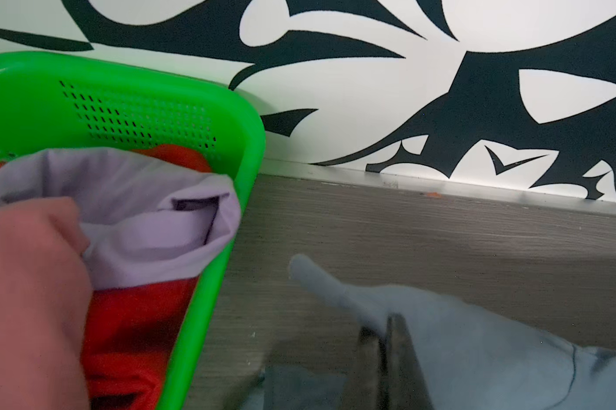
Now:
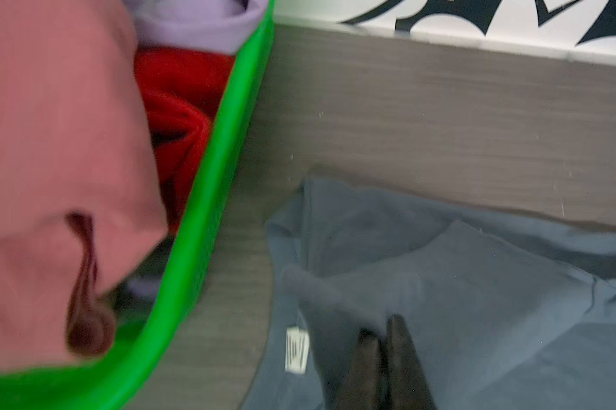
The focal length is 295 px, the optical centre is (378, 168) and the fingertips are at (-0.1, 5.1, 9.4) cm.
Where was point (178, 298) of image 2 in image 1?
out of view
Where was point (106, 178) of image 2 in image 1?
out of view
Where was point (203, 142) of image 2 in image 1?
[153, 400]
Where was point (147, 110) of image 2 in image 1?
[90, 385]
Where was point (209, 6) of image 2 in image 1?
[175, 234]
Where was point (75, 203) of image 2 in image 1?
out of view
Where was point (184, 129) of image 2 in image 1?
[133, 393]
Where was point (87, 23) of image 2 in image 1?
[33, 329]
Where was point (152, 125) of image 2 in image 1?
[96, 395]
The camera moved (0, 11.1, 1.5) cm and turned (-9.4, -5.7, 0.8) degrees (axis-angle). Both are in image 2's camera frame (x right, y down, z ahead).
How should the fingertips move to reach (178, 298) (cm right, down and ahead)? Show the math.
Same point in image 1: out of view, so can't triangulate
Depth by eye ≈ 15.7 cm
Right of the camera ≈ -10.7 cm
Down from the camera ≈ 6.5 cm
Offset = (right, down, depth) - fingertips = (-10.7, 6.5, 15.7) - (-0.1, 5.1, 9.4) = (-10.6, 1.4, 6.3) cm
If I closed now, would that point be between the fingertips? no
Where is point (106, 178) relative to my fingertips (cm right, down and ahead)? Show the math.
Same point in image 1: out of view, so can't triangulate
Depth by eye ≈ 13.0 cm
Right of the camera = (x - centre x) · depth / focal length = (106 - 378) · 13.0 / 295 = -12.0 cm
Down from the camera = (y - centre y) · depth / focal length = (178 - 168) · 13.0 / 295 = 0.4 cm
Offset = (right, down, depth) - fingertips = (-12.0, 0.4, 13.0) - (-0.1, 5.1, 9.4) = (-11.9, -4.7, 3.6) cm
If I closed now, would that point be between the fingertips? no
